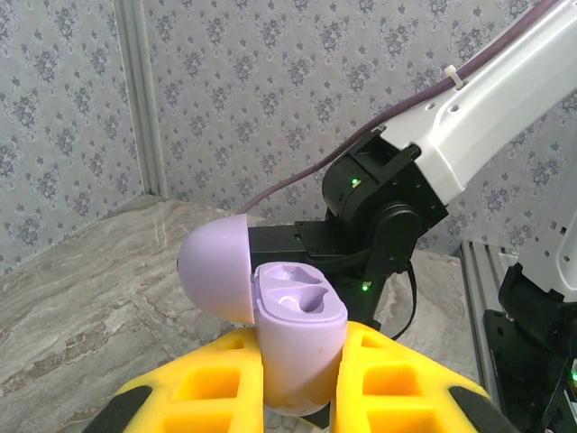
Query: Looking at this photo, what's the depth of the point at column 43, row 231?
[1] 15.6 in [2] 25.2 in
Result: 2
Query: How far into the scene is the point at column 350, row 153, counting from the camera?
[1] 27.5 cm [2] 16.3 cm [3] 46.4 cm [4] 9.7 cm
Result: 1
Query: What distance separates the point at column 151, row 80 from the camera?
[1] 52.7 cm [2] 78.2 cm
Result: 2
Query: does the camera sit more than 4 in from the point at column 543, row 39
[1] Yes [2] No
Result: 1
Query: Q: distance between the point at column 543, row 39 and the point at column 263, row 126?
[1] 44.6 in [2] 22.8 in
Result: 2
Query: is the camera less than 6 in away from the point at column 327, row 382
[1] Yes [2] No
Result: 1
